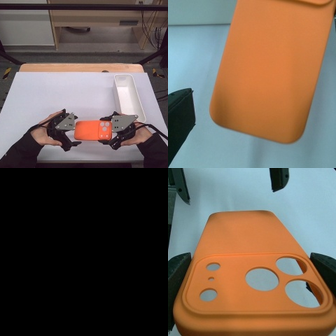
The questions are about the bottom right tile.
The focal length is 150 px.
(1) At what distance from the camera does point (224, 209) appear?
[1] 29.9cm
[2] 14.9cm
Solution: 1
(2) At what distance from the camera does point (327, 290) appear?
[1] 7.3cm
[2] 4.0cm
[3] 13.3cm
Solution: 1
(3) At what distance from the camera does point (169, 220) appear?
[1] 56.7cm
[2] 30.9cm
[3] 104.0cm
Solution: 3
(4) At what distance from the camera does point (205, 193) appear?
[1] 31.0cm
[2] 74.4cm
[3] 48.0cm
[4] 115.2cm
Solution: 1
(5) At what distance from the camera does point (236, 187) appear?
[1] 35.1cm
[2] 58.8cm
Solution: 1
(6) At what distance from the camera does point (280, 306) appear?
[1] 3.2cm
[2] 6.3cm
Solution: 2
